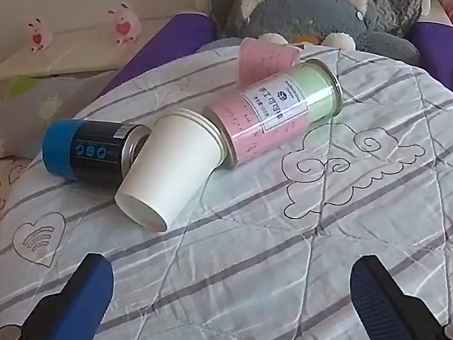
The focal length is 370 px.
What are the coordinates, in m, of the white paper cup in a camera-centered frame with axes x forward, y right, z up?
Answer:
(0.312, -0.038, 0.015)
